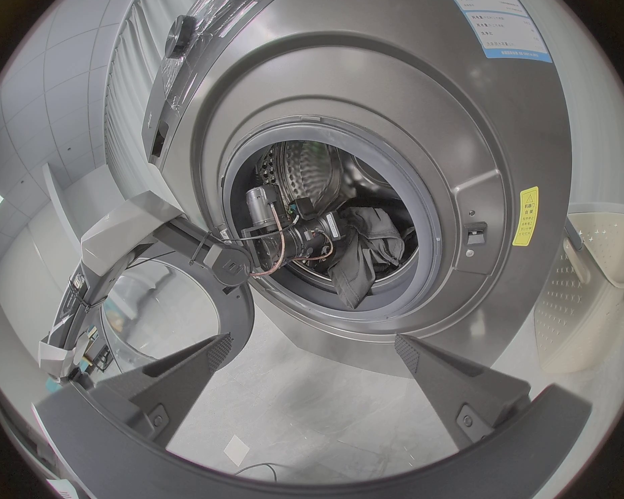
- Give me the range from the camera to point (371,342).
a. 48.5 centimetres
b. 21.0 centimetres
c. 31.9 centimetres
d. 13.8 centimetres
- c
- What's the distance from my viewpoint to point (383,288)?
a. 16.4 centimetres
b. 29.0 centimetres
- b
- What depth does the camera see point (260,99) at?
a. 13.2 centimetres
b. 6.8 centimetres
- a
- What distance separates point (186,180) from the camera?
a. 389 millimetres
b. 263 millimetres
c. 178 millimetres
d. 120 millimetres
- b
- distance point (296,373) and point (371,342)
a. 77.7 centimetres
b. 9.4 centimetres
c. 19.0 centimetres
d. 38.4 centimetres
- d
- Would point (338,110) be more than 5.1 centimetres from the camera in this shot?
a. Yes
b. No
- a
